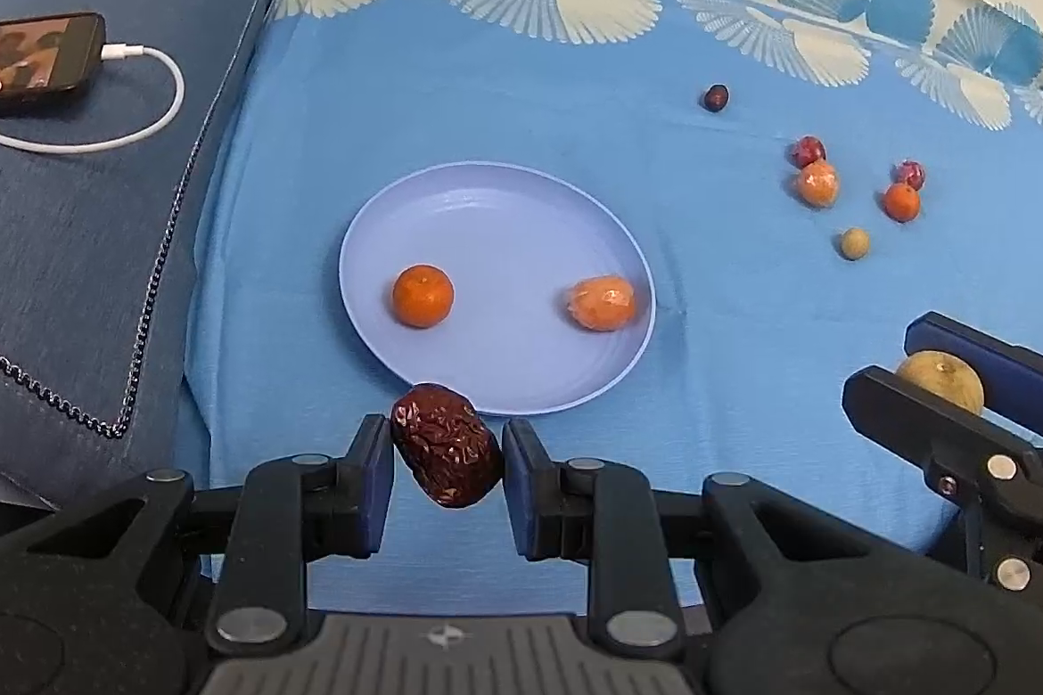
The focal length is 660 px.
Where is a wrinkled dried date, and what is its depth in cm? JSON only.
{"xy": [447, 446], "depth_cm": 13.3}
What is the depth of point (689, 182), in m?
0.516
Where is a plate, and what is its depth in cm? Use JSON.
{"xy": [512, 237], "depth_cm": 44.8}
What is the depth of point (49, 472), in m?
0.231
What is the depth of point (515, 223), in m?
0.456
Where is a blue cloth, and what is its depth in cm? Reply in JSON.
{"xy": [432, 80], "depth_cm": 56.6}
